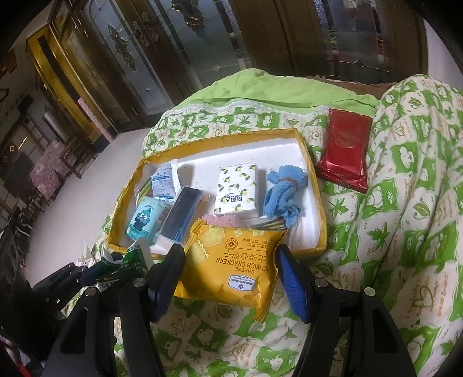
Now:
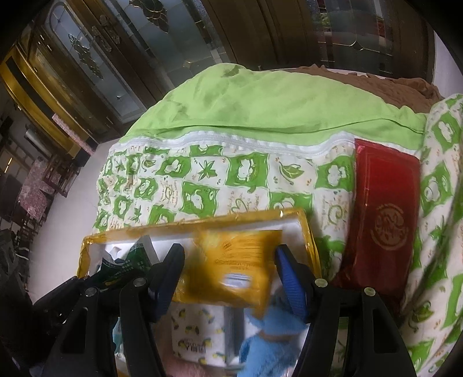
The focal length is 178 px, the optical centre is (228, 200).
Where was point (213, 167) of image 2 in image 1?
[248, 120]
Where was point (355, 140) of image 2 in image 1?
[329, 109]
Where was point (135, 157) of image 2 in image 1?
[190, 116]
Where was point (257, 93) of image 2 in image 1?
[275, 87]
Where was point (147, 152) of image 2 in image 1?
[201, 112]
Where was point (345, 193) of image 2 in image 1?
[320, 127]
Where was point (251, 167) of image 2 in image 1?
[270, 119]
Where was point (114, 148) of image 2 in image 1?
[168, 112]
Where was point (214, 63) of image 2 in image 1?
[240, 70]
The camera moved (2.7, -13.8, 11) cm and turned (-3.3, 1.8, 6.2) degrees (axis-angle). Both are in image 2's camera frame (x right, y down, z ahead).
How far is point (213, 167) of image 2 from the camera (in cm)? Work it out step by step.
Match in image 1: (248, 120)
Lens distortion: too large to triangulate
Depth by eye: about 19.5 cm
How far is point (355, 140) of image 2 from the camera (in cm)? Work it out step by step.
Match in image 1: (329, 109)
Lens distortion: too large to triangulate
Depth by eye: about 14.0 cm
